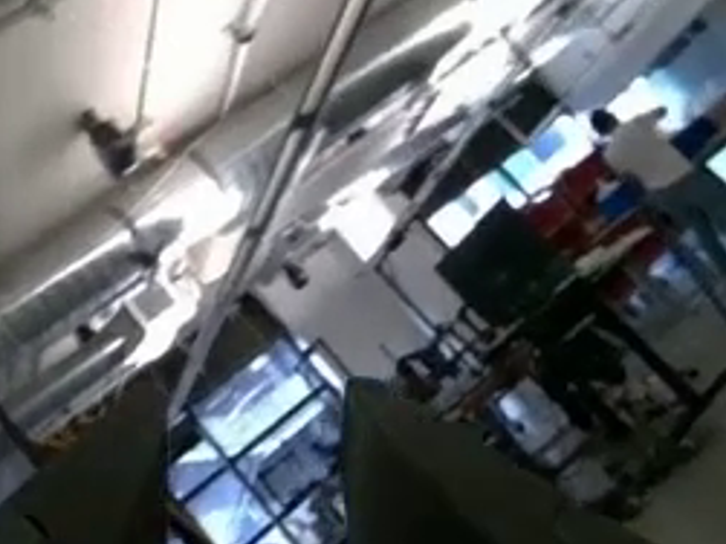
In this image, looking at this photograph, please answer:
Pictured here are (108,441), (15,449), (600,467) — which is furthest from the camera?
(600,467)

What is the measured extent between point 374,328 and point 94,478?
17.383 feet

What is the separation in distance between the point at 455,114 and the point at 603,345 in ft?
5.496

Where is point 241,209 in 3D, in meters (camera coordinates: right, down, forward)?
(-0.689, -0.347, 5.195)

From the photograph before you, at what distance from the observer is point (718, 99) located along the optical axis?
5.469 metres

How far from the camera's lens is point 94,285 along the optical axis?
4737 millimetres

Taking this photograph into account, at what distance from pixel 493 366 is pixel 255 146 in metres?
1.683

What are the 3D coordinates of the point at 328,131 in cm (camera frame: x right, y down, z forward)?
(-21.4, -78.8, 531.2)

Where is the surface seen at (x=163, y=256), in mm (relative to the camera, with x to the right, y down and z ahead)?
(-1104, -87, 5061)

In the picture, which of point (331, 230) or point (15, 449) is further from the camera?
point (331, 230)

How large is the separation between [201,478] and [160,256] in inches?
51.78

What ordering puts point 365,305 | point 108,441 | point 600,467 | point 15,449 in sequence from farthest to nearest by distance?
point 365,305
point 600,467
point 15,449
point 108,441

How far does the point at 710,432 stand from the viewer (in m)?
4.546

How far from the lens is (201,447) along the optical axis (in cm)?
532.3

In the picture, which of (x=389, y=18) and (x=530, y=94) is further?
(x=530, y=94)

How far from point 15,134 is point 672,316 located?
11.646 feet

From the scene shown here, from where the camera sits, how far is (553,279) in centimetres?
483.6

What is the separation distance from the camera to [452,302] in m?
5.467

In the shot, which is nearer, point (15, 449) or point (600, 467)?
point (15, 449)

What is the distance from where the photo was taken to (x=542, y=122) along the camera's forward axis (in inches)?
226.15

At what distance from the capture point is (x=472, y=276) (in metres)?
4.987

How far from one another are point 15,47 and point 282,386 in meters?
2.683

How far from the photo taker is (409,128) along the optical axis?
5.743 metres
